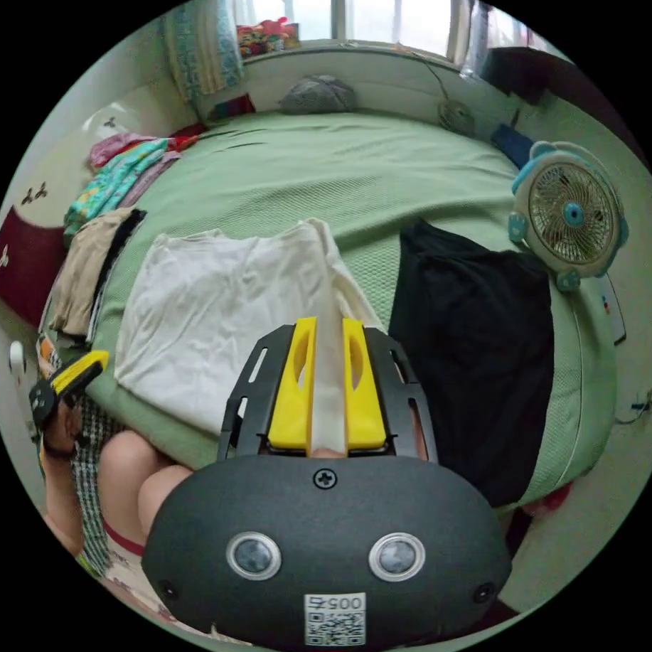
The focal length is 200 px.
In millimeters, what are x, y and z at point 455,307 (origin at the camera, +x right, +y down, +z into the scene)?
(155, -23, 208)

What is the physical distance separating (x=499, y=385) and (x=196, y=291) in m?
0.436

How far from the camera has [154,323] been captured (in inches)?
10.20

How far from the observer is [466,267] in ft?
0.734

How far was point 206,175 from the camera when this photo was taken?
424 mm

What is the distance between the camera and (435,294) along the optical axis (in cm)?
21.3

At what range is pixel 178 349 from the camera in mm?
242

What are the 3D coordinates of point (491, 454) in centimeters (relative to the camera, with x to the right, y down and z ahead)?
(19.2, 15.0, 15.1)

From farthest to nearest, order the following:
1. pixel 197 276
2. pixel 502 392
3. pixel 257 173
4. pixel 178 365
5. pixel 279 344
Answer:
pixel 257 173 > pixel 197 276 > pixel 178 365 > pixel 502 392 > pixel 279 344

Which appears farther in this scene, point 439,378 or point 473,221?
point 473,221

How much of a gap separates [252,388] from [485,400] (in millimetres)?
245

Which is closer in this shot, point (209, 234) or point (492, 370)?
point (492, 370)

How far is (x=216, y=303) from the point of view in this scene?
258 mm

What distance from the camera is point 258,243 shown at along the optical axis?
0.291 m

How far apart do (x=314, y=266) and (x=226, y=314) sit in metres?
0.137

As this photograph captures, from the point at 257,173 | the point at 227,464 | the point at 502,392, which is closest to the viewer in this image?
the point at 227,464

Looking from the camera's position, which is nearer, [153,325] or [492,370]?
[492,370]

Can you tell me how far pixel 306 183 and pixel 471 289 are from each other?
35.2 centimetres

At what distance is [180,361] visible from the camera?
9.27 inches

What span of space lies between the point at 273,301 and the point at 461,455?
292 mm

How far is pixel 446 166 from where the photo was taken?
0.399 m

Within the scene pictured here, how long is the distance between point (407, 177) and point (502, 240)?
249 mm

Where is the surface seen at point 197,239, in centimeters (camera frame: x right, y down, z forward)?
(-24.3, -16.1, 30.9)
